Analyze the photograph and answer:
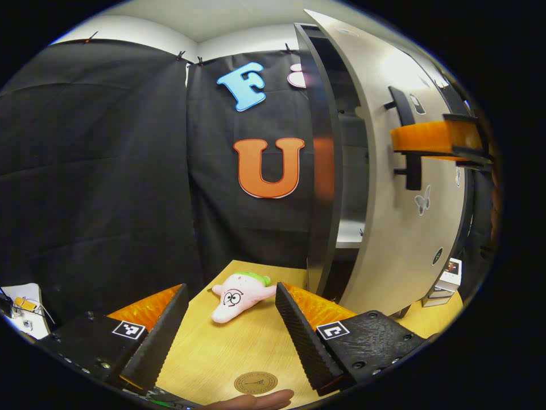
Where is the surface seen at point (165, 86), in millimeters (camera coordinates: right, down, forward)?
(-427, -597, 521)

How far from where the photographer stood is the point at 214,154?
62.1cm

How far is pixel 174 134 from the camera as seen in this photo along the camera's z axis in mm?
610

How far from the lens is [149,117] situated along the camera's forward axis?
0.508 metres

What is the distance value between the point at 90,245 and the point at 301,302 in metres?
0.720

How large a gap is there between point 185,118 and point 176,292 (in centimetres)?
77.8

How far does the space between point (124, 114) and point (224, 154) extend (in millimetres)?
451

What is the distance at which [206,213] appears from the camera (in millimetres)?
656

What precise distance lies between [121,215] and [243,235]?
18.38 inches

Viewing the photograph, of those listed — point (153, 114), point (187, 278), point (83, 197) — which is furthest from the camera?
point (187, 278)

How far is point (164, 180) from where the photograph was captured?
0.610 meters

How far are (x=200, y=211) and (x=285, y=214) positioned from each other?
1.068ft

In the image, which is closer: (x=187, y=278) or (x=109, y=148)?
(x=109, y=148)

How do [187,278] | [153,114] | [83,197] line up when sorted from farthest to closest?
[187,278] > [153,114] > [83,197]

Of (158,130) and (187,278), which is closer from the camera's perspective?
(158,130)

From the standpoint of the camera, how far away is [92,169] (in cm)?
37.7

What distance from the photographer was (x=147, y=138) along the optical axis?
0.526 m

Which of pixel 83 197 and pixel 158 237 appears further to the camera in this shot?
pixel 158 237

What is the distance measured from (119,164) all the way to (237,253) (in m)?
0.591

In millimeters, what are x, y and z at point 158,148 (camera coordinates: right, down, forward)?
(-429, -256, 570)

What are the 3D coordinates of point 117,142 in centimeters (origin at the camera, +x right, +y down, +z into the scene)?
(-53.9, -26.5, 43.5)

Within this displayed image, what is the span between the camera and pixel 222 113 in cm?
59.1

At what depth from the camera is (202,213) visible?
66.0 centimetres
